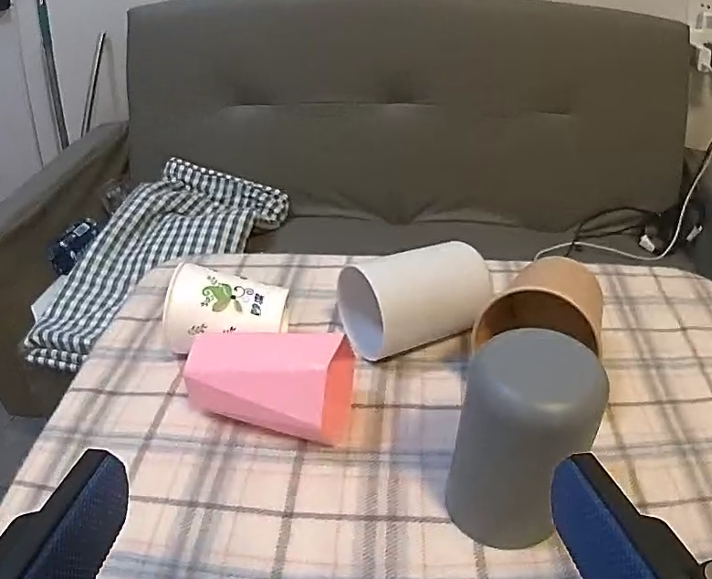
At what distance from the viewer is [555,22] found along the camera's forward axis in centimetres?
91.2

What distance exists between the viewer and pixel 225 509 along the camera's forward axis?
0.290m

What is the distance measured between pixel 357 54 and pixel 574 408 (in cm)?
90.4

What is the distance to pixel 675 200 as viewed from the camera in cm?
100.2

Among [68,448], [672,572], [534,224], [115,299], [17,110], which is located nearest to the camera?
[672,572]

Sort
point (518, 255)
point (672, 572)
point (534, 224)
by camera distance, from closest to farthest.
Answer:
1. point (672, 572)
2. point (518, 255)
3. point (534, 224)

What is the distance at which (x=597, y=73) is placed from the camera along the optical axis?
0.937 meters

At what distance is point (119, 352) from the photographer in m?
0.410

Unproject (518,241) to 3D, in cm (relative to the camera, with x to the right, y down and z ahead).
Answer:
(30.0, -8.9, 100.5)

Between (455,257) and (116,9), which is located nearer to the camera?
(455,257)

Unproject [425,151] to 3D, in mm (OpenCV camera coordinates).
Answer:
(132, -260, 1032)

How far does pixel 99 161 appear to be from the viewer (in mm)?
1034

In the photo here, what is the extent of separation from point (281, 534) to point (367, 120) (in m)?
0.874

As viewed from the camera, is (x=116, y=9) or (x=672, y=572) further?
(x=116, y=9)

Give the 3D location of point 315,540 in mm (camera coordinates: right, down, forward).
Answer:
(-21, 132, 275)

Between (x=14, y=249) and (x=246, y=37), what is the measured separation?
57.7 cm

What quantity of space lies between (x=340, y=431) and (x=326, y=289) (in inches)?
6.85

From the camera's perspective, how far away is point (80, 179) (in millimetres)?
978

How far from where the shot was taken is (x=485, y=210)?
1.060 metres

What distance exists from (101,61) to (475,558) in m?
1.270

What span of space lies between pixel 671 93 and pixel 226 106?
34.59 inches

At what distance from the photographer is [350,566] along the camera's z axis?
0.260 meters

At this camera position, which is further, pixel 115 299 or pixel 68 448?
pixel 115 299
